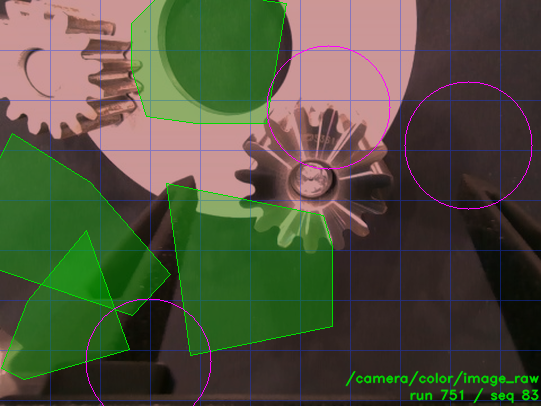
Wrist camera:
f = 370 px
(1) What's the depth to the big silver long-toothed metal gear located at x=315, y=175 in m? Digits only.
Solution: 0.111
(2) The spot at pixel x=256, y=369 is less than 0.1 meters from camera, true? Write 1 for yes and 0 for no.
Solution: 0
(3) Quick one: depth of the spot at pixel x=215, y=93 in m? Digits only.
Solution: 0.148
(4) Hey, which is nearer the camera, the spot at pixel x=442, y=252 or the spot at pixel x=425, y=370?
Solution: spot at pixel x=442, y=252
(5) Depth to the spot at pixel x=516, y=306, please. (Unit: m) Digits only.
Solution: 0.088
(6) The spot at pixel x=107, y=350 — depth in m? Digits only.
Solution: 0.070
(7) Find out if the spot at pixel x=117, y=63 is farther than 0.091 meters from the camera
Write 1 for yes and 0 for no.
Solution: 1
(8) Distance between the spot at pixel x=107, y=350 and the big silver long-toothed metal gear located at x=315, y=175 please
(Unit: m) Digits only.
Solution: 0.070
